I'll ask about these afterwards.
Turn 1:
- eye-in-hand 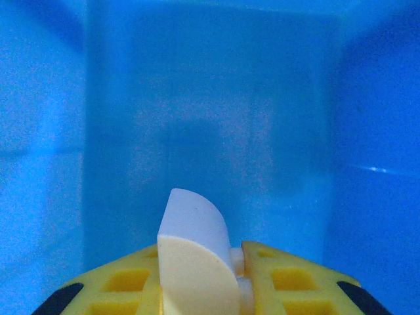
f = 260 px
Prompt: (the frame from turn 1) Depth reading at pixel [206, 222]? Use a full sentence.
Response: The depth of pixel [206, 222] is 7.4 centimeters.

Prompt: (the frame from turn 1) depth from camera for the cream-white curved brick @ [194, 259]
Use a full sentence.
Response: The z-distance from the camera to the cream-white curved brick @ [194, 259] is 6.3 centimeters.

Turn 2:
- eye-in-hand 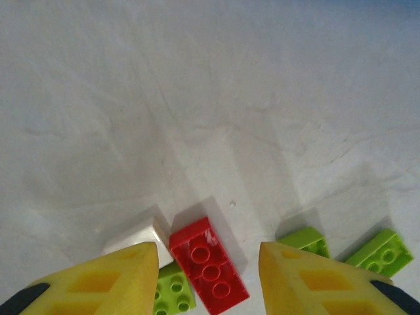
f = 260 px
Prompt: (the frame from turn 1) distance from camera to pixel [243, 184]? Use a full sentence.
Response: Pixel [243, 184] is at a depth of 13.0 centimeters.

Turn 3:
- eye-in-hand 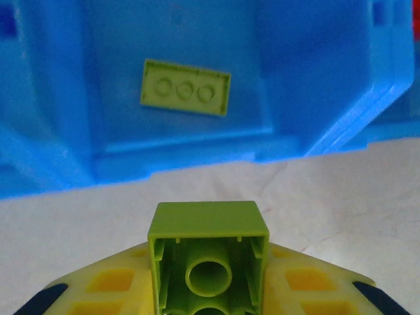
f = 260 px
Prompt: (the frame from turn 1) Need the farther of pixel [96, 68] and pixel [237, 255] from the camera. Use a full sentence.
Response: Checking pixel [96, 68] against pixel [237, 255], the farther from the camera turns out to be pixel [96, 68].

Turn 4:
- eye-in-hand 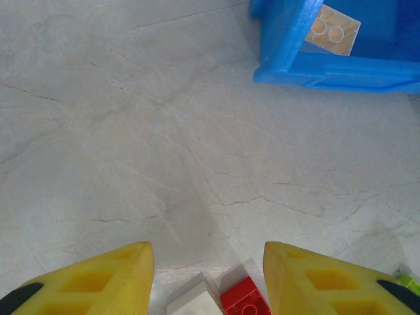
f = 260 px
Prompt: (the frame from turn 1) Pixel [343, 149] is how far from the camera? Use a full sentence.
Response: Relative to the camera, pixel [343, 149] sits at a depth of 12.7 centimeters.

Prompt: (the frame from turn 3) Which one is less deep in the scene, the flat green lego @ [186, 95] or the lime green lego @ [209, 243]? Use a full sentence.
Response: Measured from the camera, the closer of the flat green lego @ [186, 95] and the lime green lego @ [209, 243] is the lime green lego.

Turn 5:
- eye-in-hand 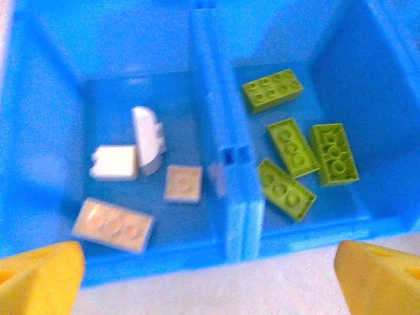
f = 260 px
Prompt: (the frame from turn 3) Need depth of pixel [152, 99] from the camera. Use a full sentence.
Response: From the lens, pixel [152, 99] is about 19.2 centimeters away.

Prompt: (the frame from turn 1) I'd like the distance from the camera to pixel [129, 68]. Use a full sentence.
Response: The z-distance from the camera to pixel [129, 68] is 12.3 centimeters.

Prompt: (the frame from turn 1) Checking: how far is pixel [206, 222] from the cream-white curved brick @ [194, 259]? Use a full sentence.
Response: The distance from pixel [206, 222] to the cream-white curved brick @ [194, 259] is 1.3 centimeters.

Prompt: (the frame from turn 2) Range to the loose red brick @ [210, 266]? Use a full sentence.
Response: The loose red brick @ [210, 266] is at a depth of 18.3 centimeters.

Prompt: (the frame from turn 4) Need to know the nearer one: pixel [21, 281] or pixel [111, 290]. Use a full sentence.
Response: From the camera's viewpoint, the closer of pixel [21, 281] and pixel [111, 290] is pixel [111, 290].

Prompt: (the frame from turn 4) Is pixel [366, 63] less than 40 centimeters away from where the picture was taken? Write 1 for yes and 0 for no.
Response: 1

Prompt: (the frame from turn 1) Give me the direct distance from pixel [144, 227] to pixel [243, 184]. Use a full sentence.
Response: The distance separating pixel [144, 227] and pixel [243, 184] is roughly 5.4 centimeters.

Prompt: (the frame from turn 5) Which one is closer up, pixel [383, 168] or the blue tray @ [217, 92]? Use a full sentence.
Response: Of pixel [383, 168] and the blue tray @ [217, 92], the shallower in depth is the blue tray @ [217, 92].

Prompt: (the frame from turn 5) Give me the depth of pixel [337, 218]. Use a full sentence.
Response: From where the picture was taken, pixel [337, 218] is about 26.0 centimeters away.

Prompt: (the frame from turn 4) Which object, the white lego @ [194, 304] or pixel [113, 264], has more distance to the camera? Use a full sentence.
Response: Between pixel [113, 264] and the white lego @ [194, 304], the one that lies farther from the camera is the white lego @ [194, 304].

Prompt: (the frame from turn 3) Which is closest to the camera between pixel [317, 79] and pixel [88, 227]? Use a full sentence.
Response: Measured from the camera, the closer of pixel [317, 79] and pixel [88, 227] is pixel [317, 79].

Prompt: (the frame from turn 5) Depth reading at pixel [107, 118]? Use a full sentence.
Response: From the lens, pixel [107, 118] is about 28.9 centimeters away.

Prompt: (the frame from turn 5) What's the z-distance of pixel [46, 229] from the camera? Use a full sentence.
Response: The camera's distance to pixel [46, 229] comes out to 19.9 centimeters.

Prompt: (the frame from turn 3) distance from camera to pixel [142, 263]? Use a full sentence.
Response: Seen from the camera, pixel [142, 263] lies at a depth of 7.3 centimeters.

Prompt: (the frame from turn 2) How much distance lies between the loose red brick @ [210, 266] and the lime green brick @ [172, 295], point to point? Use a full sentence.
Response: Between the loose red brick @ [210, 266] and the lime green brick @ [172, 295], the distance is 3.4 centimeters.

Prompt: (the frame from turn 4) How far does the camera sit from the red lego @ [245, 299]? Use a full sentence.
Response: The camera is separated from the red lego @ [245, 299] by 21.0 centimeters.

